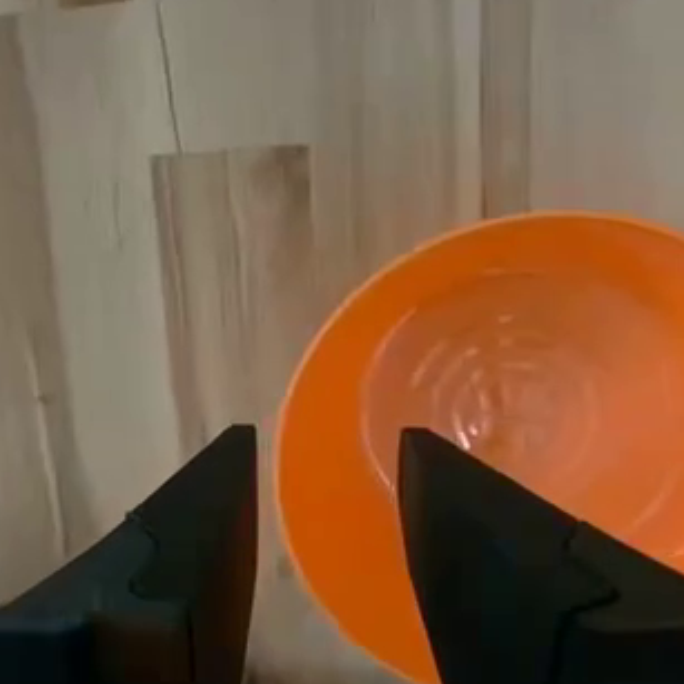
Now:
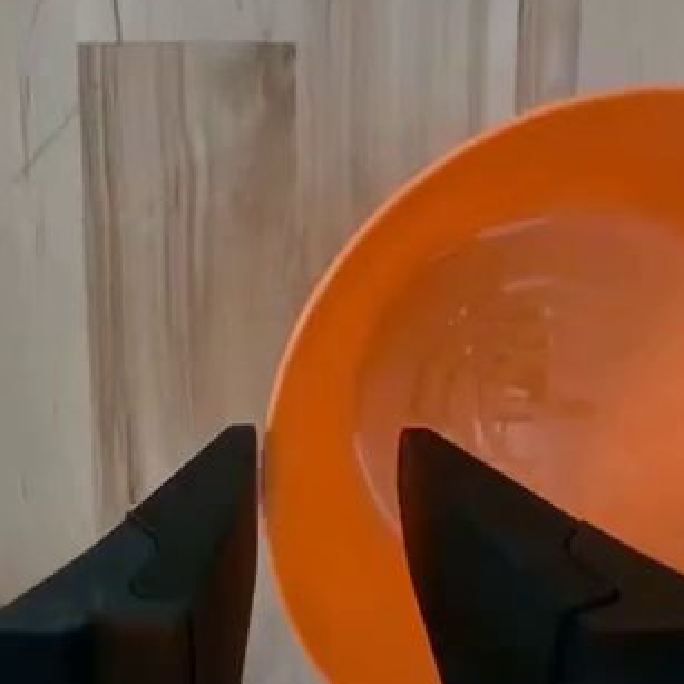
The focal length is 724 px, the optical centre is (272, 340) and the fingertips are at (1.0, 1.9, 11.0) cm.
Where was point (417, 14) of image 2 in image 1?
[400, 119]
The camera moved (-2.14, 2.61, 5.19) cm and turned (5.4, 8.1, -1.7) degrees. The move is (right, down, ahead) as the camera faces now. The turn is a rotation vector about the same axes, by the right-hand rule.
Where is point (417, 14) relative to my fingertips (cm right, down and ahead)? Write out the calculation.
Same point in image 1: (400, 119)
Lens distortion: small
Without the rotation = (400, 119) rotated by (-5.4, -8.1, 1.7) degrees = (300, 197)
Shift in y = 197 − 14 = 183 px
Pixels from centre = 197 − 340 = -143 px
Depth = (focal length × move down − pixels from centre × move ahead) / shift = (724 × 2.61 − (-143) × 5.19) / 183 = (1889.64 − (-742.17)) / 183 = 2631.81 / 183 = 14.4 cm
Right of the camera = (x − centre x) × depth / focal length = (417 − 272) × 14.4 / 724 = 2.9 cm
Down from the camera = (y − centre y) × depth / focal length = (14 − 340) × 14.4 / 724 = -6.5 cm
From the fingertips = (right, down, depth) − fingertips = (2.9, -6.5, 14.4) − (1.0, 1.9, 11.0) = (1.9, -8.4, 3.4) cm
Between the fingers? no
